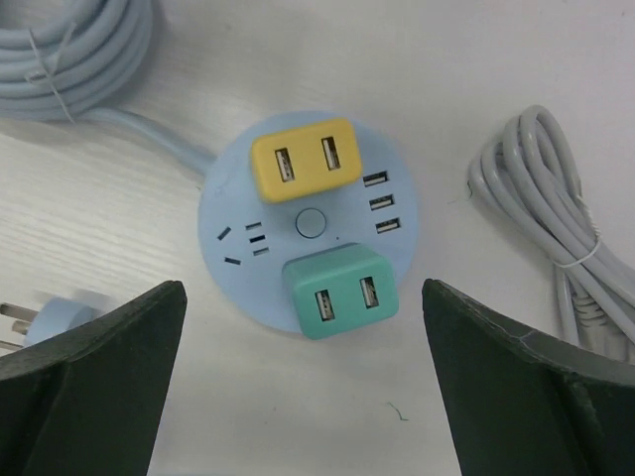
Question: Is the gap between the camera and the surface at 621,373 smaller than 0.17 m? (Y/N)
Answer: Y

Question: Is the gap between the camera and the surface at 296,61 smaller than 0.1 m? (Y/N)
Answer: N

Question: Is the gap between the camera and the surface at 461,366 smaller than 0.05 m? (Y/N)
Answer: N

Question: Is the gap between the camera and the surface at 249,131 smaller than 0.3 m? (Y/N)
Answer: Y

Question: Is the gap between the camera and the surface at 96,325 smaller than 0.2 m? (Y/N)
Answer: Y

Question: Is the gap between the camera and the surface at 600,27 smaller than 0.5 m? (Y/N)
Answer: Y

